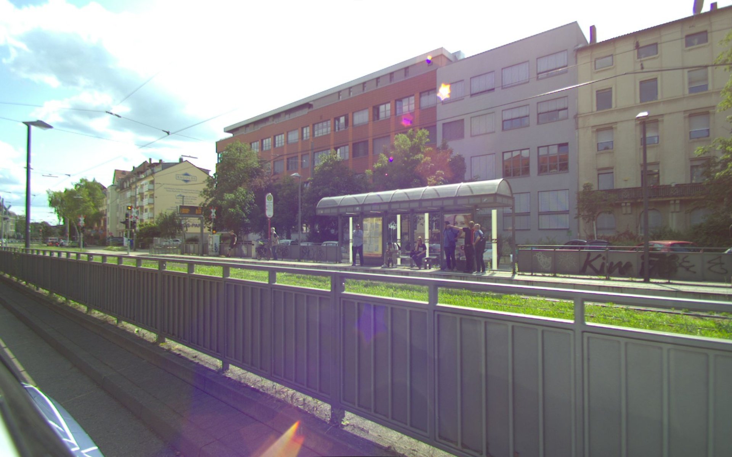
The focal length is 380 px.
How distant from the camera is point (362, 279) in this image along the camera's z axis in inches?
557

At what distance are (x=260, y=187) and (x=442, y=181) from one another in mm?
21939

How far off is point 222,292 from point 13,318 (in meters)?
4.44

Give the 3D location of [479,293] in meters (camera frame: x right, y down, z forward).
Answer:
(3.31, 1.79, 10.61)

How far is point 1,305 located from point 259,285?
609 cm

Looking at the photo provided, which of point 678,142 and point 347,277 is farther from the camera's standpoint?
point 678,142

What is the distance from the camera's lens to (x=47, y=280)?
8159 mm

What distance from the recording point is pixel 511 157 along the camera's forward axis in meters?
38.3

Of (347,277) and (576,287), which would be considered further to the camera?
(347,277)

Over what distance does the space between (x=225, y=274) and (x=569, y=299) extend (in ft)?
43.2

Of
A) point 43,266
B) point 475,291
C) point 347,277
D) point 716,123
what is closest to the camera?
point 43,266

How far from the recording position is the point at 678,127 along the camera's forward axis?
29555mm

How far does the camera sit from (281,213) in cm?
3931

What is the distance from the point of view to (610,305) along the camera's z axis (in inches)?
331

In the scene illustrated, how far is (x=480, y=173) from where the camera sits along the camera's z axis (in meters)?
40.3

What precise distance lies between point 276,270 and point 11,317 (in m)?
10.7

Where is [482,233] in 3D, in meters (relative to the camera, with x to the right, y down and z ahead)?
(3.90, 0.20, 12.11)

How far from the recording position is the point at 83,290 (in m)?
6.31

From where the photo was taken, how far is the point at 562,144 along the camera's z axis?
1399 inches

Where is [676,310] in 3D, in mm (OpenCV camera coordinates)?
(6551, 1671, 7887)

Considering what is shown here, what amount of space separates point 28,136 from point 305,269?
9965mm

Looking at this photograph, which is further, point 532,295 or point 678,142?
point 678,142

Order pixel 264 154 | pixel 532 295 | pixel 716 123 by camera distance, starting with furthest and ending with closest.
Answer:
1. pixel 264 154
2. pixel 716 123
3. pixel 532 295
